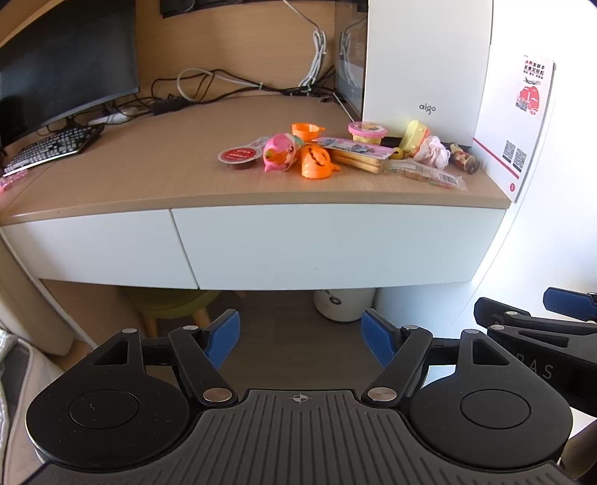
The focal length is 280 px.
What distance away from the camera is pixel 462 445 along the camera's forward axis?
0.130 ft

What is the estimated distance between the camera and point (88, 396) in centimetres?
4.8

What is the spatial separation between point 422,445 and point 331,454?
1.9 cm

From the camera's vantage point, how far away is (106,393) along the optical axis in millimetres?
52

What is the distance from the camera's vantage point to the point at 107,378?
57 millimetres

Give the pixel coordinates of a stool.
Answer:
[175,302]

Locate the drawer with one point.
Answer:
(335, 246)

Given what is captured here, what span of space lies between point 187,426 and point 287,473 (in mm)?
24

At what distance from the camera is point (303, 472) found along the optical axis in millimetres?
39

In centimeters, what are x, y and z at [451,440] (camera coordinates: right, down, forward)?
(3.2, 4.0, 4.2)

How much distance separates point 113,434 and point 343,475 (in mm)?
48

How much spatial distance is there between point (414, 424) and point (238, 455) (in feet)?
0.123

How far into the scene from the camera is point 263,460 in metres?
0.041

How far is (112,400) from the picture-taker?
0.163 feet

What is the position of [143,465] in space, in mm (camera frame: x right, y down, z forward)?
(-30, 41, 35)

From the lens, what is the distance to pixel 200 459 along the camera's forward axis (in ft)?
0.130

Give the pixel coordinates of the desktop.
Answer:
[130,179]
